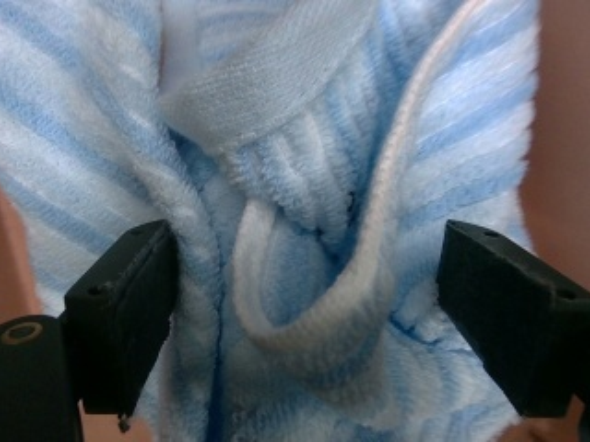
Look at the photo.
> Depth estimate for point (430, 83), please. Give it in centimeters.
8.3 centimeters
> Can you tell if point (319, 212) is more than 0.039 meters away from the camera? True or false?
True
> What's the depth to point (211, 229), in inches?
3.5 inches
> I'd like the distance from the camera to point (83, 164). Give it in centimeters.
8.9 centimeters
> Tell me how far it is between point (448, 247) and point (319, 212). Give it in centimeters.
3.2 centimeters
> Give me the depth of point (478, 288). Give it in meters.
0.085 meters
